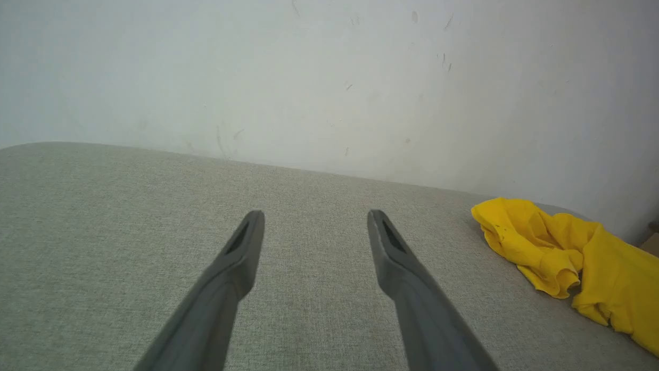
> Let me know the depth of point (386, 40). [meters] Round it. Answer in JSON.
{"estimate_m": 0.45}
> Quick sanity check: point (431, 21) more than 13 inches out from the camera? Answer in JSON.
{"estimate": true}
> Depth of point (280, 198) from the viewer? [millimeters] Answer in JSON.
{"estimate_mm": 322}
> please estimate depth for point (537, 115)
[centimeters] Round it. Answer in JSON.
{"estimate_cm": 56}
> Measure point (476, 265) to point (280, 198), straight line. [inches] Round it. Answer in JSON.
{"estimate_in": 9}
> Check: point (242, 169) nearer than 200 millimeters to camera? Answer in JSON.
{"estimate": false}
